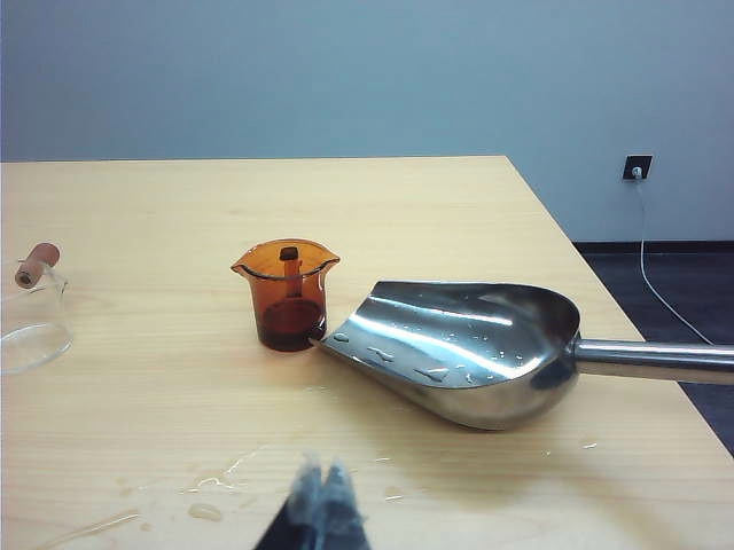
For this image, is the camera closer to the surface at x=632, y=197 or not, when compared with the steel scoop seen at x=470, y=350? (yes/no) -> no
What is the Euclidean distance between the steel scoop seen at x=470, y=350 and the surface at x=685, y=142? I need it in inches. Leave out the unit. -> 77.0
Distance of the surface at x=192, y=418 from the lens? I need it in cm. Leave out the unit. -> 30.9
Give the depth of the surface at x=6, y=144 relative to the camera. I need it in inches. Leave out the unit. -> 71.8
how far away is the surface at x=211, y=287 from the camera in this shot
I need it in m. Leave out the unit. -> 0.440
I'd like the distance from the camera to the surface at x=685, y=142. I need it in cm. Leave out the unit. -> 188.8
